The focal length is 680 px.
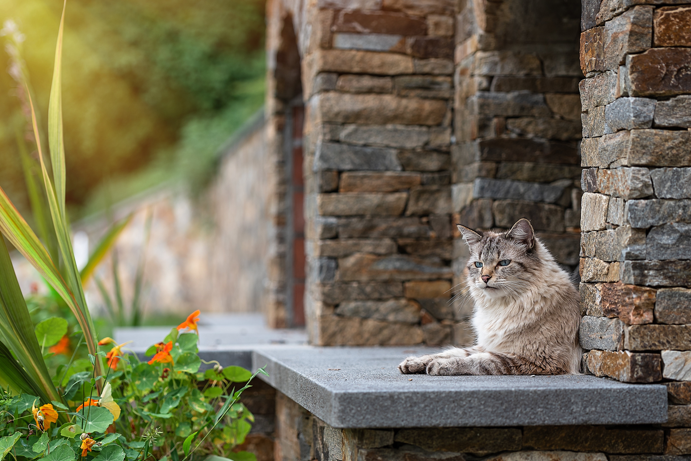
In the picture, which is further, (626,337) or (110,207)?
(110,207)

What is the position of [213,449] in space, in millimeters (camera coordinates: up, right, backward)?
(-825, -498, -2540)

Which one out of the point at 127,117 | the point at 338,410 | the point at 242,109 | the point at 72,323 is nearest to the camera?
the point at 338,410

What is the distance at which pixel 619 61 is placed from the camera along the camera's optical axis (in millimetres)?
2147

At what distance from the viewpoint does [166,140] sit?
49.0ft

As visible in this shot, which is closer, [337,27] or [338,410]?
[338,410]

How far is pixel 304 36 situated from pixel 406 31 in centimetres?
59

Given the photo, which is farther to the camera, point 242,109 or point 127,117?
point 127,117

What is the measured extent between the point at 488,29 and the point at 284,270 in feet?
7.89

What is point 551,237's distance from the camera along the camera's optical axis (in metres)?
3.20

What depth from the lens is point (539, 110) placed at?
3220mm

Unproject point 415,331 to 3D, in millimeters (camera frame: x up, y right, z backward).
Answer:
(-521, 359, -3520)

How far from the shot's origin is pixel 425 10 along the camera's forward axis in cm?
356

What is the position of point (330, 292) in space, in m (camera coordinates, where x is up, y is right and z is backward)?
(-0.31, -0.08, -3.45)

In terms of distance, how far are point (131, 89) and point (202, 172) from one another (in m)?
5.27

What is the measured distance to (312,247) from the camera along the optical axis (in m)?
3.62

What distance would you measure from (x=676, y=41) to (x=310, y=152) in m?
1.99

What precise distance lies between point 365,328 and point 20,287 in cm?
187

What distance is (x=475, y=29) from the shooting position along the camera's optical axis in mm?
3236

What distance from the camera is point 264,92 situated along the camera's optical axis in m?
11.3

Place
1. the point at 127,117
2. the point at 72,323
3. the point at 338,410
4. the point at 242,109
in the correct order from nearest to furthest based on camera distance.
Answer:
the point at 338,410 < the point at 72,323 < the point at 242,109 < the point at 127,117

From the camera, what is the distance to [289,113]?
5.05 metres

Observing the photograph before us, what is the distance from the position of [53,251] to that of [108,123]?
12598 mm
